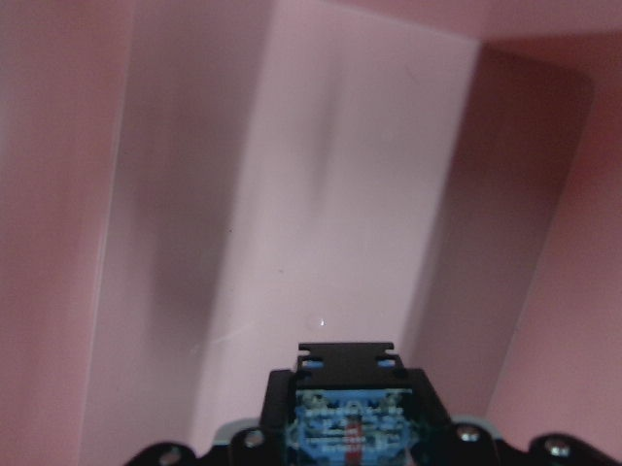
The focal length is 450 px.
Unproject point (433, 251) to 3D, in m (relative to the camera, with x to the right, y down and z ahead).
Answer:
(0.069, 0.010, 0.258)

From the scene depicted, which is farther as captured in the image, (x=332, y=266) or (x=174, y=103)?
(x=332, y=266)

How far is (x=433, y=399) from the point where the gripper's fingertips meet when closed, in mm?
36

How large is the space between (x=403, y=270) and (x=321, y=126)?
0.093m

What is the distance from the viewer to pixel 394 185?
0.249m

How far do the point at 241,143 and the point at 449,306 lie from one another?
0.496 feet

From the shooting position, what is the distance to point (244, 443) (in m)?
0.110

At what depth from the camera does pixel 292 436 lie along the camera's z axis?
0.123 metres

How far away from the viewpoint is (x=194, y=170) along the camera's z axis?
239 mm

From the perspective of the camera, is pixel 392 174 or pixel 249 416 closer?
pixel 392 174

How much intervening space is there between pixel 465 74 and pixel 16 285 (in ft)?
0.764

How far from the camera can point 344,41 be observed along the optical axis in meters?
0.234

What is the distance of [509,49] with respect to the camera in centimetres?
24.0

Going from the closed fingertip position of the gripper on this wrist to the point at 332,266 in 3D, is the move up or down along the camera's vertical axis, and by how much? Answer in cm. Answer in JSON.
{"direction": "up", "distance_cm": 4.0}

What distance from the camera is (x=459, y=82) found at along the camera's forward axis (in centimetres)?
24.1

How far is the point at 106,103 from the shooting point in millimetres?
218

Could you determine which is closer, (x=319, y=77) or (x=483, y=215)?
(x=319, y=77)

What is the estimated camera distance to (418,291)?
0.859ft

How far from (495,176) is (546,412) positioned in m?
0.139

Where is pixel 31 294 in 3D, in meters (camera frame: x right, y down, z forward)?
(-0.116, 0.025, 0.185)

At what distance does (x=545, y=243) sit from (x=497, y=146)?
65mm

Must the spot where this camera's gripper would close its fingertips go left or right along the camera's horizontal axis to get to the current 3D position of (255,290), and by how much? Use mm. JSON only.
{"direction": "left", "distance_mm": 44}

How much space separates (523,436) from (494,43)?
22.8 centimetres

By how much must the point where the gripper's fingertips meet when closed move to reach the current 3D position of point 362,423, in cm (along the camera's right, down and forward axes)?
(0.2, -0.6, -3.7)

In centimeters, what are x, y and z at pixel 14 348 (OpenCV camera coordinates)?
(-11.9, 4.5, 17.9)
